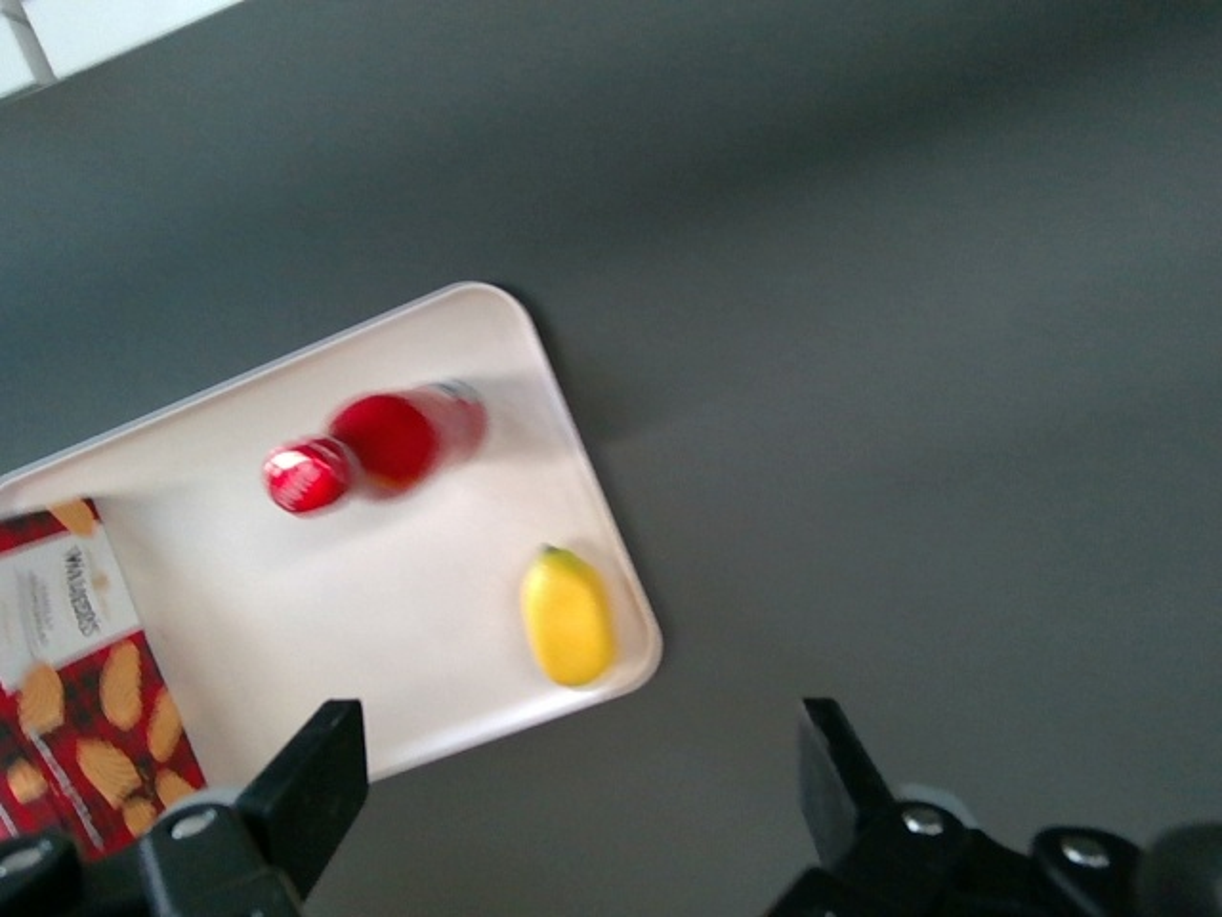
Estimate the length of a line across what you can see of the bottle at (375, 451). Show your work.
Actual size ≈ 4.3 cm
Edge pixels: (364, 397), (385, 494)
Size in pixels = √((385 - 364)² + (494 - 397)²) = 99 px
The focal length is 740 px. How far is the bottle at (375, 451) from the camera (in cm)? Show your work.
Depth = focal length · actual size / size in pixels = 740 · 4.3 / 99 = 32.1 cm
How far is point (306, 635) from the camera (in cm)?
46.5
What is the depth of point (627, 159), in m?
0.415
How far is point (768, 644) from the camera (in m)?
0.459
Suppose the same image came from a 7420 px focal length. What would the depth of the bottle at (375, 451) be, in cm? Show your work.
Depth = focal length · actual size / size in pixels = 7420 · 4.3 / 99 = 322.3 cm
